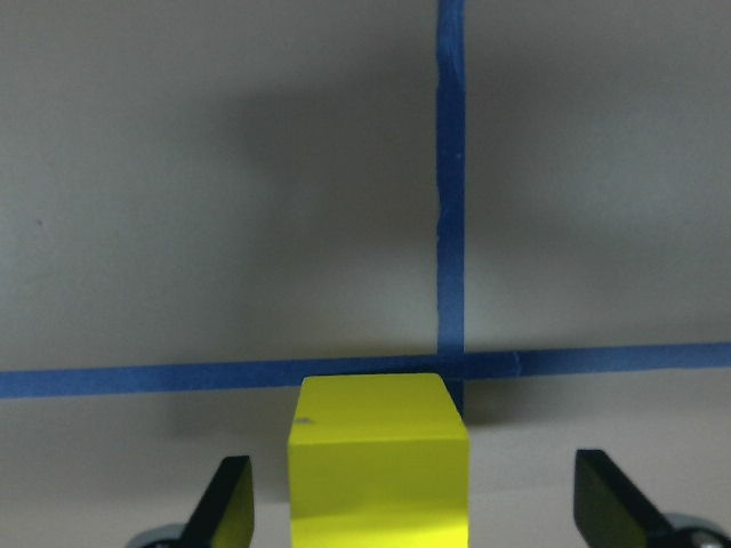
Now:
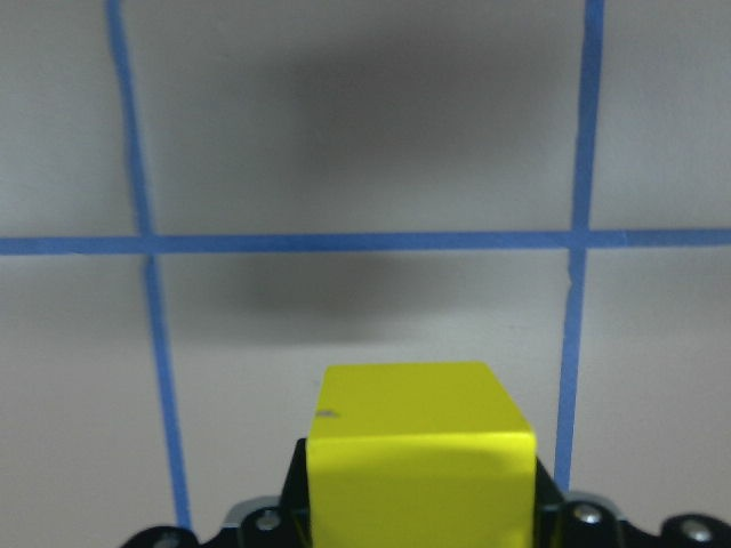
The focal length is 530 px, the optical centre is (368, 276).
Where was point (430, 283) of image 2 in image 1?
[233, 437]
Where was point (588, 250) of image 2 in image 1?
[463, 379]
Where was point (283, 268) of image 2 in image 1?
[2, 423]
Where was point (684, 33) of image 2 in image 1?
[580, 64]
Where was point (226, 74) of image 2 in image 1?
out of view
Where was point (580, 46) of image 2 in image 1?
[429, 83]
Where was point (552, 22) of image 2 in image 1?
[384, 48]
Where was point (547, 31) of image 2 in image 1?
[378, 62]
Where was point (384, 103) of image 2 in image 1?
[138, 170]
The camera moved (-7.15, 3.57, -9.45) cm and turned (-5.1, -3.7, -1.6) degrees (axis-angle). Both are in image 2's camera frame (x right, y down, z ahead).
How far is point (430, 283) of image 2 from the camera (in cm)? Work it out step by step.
In image 1: (233, 437)
Lens distortion: small
Without the rotation = (233, 437) rotated by (5.1, 3.7, 1.6) degrees = (268, 382)
Disparity in x = 268 − 430 = -162 px
Pixels from centre = 268 − 368 = -100 px
Depth = (focal length × move right − pixels from centre × move ahead) ÷ disparity = (530 × (-7.15) − (-100) × (-9.45)) ÷ (-162) = (-3789.5 − 945) ÷ (-162) = -4734.5 ÷ (-162) = 29.2 cm
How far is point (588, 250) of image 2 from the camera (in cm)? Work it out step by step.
In image 1: (463, 379)
Lens distortion: small
Without the rotation = (463, 379) rotated by (5.1, 3.7, 1.6) degrees = (495, 335)
Disparity in x = 495 − 588 = -93 px
Pixels from centre = 495 − 368 = 127 px
Depth = (focal length × move right − pixels from centre × move ahead) ÷ disparity = (530 × (-7.15) − 127 × (-9.45)) ÷ (-93) = (-3789.5 − (-1200.15)) ÷ (-93) = -2589.35 ÷ (-93) = 27.8 cm
